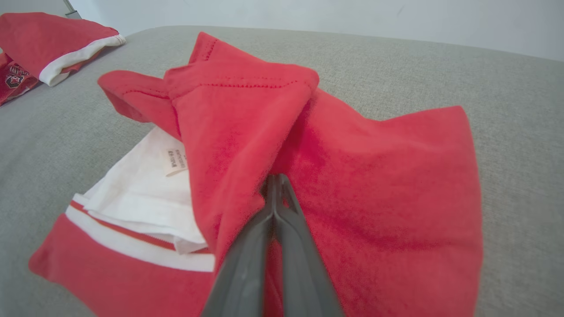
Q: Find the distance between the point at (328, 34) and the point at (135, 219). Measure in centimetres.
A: 32.8 centimeters
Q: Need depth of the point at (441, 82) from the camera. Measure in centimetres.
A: 18.6 centimeters
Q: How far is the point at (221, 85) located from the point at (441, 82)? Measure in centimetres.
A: 18.8 centimeters
